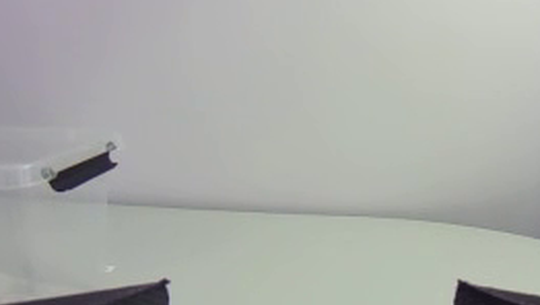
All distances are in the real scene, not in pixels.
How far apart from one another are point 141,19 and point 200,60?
0.131 meters

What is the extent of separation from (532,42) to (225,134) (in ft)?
1.877

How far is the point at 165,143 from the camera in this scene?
80.9 cm

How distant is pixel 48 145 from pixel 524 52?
762 millimetres

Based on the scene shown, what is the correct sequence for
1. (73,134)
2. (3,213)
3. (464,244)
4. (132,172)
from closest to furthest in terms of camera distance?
(3,213) < (73,134) < (464,244) < (132,172)

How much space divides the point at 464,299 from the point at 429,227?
684mm

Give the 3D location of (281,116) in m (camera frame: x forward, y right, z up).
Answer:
(0.787, 0.019, 0.061)

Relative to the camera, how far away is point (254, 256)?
0.610 metres

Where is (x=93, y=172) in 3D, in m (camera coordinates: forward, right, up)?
(0.399, -0.158, -0.016)

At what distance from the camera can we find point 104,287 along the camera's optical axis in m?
0.502

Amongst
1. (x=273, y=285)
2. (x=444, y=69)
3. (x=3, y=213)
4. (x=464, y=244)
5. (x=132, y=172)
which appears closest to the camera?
(x=3, y=213)

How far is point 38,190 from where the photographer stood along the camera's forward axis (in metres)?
0.348

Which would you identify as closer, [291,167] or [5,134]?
[5,134]

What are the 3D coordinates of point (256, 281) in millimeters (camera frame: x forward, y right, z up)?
(538, -17, -151)

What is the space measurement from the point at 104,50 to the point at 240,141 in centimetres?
29.4

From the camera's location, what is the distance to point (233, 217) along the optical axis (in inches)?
30.14

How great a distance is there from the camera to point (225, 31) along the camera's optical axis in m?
0.765

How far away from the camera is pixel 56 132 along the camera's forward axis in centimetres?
48.9

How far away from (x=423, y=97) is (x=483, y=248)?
275 mm

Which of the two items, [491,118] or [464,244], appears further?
[491,118]

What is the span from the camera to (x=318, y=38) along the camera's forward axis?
758 mm

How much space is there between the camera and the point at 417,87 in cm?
76.2
